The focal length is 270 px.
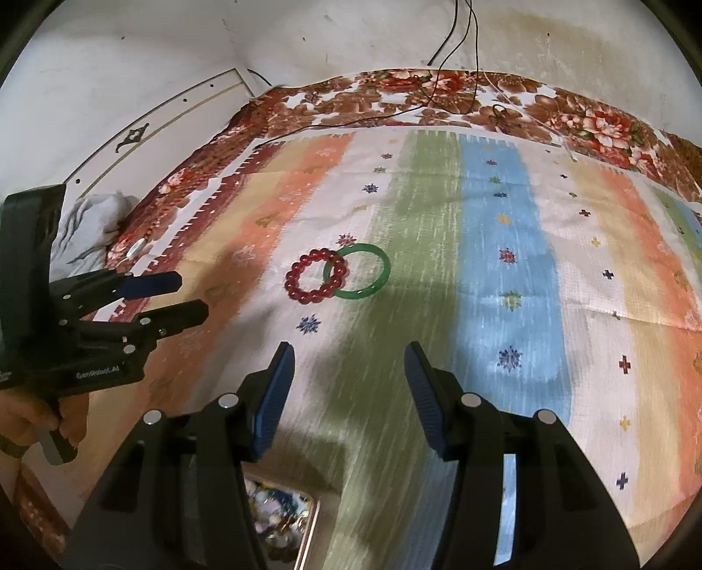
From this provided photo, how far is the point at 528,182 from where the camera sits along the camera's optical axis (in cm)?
34.1

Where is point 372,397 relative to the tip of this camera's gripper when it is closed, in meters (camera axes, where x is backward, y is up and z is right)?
(-0.075, -0.055, 0.016)

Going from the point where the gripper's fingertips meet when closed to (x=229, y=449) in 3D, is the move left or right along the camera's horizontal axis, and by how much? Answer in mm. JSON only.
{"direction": "left", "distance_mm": 33}

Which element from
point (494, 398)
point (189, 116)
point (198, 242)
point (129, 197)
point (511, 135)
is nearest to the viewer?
point (494, 398)

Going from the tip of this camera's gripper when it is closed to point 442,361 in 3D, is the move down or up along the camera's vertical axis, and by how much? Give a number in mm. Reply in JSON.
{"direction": "down", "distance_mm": 29}

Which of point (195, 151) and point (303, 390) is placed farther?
point (195, 151)

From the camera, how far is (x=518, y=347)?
20.0cm

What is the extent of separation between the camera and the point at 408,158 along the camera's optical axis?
43.1cm

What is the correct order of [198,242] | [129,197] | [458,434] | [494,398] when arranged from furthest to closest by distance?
[129,197]
[198,242]
[494,398]
[458,434]

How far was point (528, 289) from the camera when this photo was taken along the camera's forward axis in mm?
231

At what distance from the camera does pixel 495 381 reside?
188mm

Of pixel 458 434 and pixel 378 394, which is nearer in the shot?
pixel 458 434

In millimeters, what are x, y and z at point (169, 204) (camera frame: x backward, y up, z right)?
(-519, 190, -437)

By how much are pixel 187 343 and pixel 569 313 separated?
41.2 centimetres

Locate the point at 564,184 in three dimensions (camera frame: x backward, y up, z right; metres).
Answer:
(-0.325, 0.167, 0.361)

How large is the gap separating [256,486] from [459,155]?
0.538 m

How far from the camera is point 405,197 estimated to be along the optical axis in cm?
36.1

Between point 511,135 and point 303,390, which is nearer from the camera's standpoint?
point 303,390

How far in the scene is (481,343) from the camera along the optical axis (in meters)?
0.212

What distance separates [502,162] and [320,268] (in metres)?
0.370

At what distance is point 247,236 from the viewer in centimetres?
36.8

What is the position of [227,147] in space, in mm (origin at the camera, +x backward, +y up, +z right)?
(-659, 399, -363)

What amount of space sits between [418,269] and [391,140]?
344mm

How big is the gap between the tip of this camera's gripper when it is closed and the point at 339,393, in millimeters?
98

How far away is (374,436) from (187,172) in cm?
78.2

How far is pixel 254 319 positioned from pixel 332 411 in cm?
13.1

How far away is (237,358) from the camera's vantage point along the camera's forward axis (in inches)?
9.64
